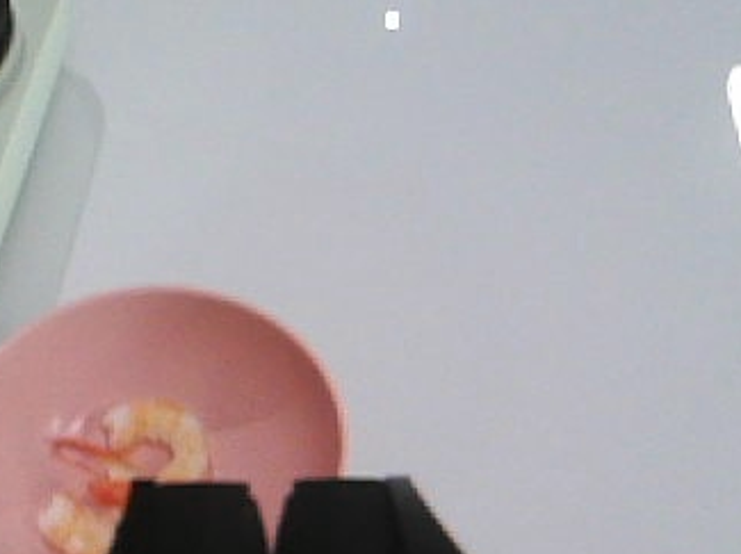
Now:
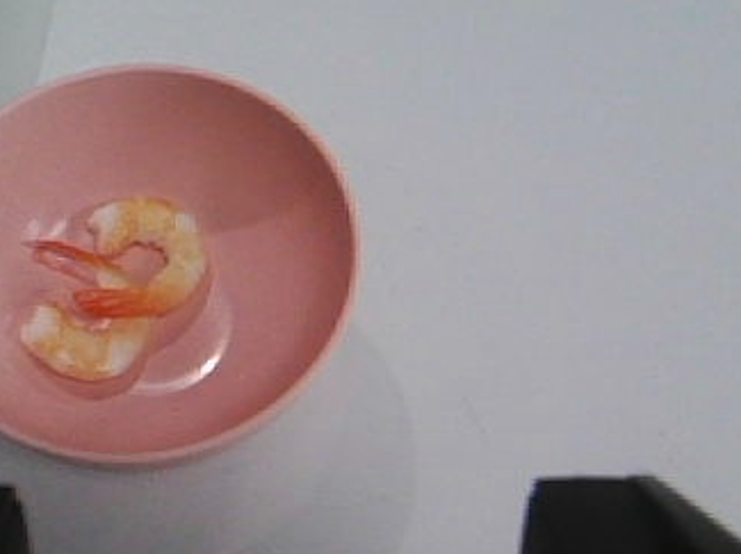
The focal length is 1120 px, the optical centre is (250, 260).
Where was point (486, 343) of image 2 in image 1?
[459, 536]
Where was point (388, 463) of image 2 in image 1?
out of view
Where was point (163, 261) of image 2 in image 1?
[169, 455]
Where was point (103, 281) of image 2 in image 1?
[115, 474]
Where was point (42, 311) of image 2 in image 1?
[58, 501]
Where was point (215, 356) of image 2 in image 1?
hidden
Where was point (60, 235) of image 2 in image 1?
[77, 433]
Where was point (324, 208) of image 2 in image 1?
[311, 408]
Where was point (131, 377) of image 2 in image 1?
out of view
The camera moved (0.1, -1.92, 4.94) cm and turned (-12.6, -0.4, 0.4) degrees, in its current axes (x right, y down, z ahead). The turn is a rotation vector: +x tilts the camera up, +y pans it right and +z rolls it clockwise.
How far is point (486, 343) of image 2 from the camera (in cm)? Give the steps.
In image 1: (459, 536)
Lens distortion: small
With the camera's turn undone = (459, 536) rotated by (12.6, 0.4, -0.4) degrees = (462, 283)
Disparity in y = 283 - 343 = -60 px
Pixels from centre = 283 - 260 = 23 px
Depth = (focal length * move down - pixels from centre * move ahead) / disparity = (1120 * (-1.92) - 23 * 4.94) / (-60) = (-2150.4 - 113.62) / (-60) = -2264.02 / (-60) = 37.7 cm
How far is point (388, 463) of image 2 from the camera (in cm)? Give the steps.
In image 1: out of view, so can't triangulate
Depth: about 35.7 cm
